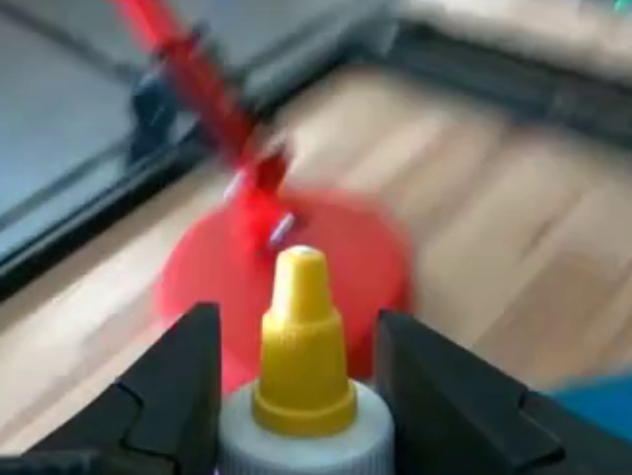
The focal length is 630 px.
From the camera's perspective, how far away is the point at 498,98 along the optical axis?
478 millimetres

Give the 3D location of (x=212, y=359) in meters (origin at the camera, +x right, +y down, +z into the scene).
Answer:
(-0.014, 0.016, 0.084)

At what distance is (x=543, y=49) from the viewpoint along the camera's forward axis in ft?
1.75

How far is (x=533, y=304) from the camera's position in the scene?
0.36 metres

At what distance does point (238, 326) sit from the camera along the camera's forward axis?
1.082ft

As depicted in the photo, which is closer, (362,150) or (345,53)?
(362,150)

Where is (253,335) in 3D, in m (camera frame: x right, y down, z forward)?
(-0.033, 0.051, 0.325)

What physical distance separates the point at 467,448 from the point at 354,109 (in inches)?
18.03

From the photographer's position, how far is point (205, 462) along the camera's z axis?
8.0cm

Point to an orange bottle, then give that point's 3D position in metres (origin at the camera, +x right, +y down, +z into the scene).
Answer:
(302,460), at (-0.002, 0.030, 0.085)

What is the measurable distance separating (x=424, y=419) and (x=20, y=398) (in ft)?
1.05

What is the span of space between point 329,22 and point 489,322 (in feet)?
7.54

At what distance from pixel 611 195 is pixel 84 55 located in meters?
2.61

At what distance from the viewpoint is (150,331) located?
369mm

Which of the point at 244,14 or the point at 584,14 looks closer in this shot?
the point at 584,14

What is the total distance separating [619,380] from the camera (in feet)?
0.88

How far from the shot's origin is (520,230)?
399 millimetres
